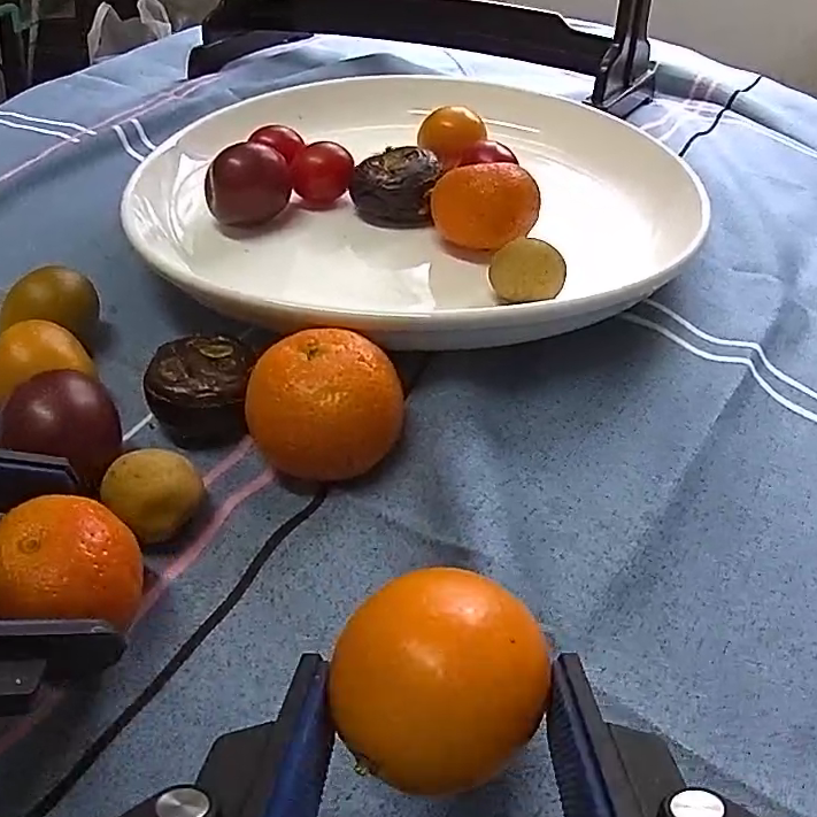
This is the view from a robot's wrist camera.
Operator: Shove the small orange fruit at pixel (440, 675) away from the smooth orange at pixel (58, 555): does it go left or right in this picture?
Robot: right
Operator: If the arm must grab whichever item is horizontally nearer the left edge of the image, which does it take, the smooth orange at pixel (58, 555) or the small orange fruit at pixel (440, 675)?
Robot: the smooth orange
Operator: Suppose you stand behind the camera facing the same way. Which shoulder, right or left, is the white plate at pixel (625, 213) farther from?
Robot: left
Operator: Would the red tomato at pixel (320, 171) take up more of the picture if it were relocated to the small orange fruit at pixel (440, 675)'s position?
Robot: yes
